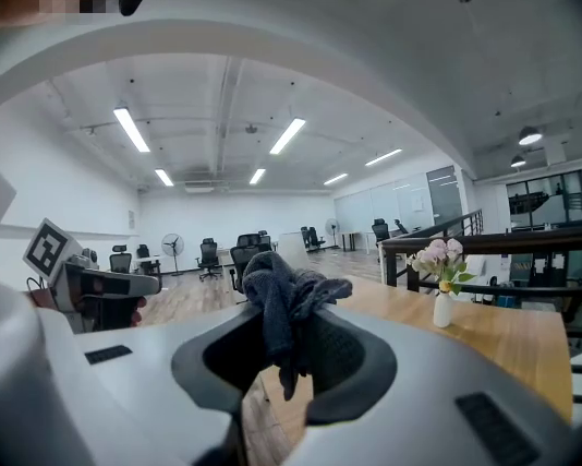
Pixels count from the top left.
[request] Find the depth of the cloth. Tell me briefly.
[reply] The scene depth at the cloth is 0.10 meters.
[request] depth from camera for the surface at (x=312, y=158)
Use a full sentence.
[reply] Measured from the camera, the surface at (x=312, y=158) is 5.02 meters away.
[request] is the surface at (x=410, y=156) behind the surface at (x=266, y=257) depth-wise
Reply YES or NO.
[reply] YES
